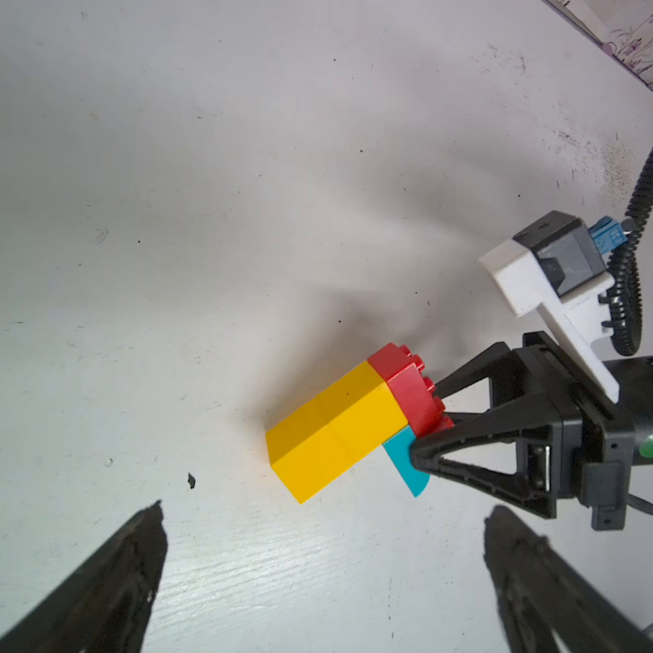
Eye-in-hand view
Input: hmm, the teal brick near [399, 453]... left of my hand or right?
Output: right
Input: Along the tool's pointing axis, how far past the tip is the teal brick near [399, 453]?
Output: 11.1 cm
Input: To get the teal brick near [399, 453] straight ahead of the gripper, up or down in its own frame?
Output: down
